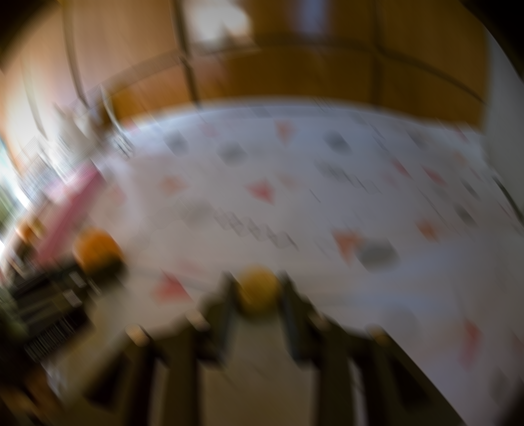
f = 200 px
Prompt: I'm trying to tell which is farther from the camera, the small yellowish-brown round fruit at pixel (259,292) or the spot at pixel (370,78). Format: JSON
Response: {"answer": "spot at pixel (370,78)"}

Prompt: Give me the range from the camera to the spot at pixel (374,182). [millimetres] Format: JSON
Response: {"answer_mm": 186}

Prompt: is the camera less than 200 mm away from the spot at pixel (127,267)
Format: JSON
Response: {"answer": true}

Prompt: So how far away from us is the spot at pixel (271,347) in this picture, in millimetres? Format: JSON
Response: {"answer_mm": 97}

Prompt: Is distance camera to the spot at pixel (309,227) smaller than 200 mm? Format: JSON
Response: {"answer": true}

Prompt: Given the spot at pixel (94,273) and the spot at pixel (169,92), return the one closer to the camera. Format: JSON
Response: {"answer": "spot at pixel (94,273)"}

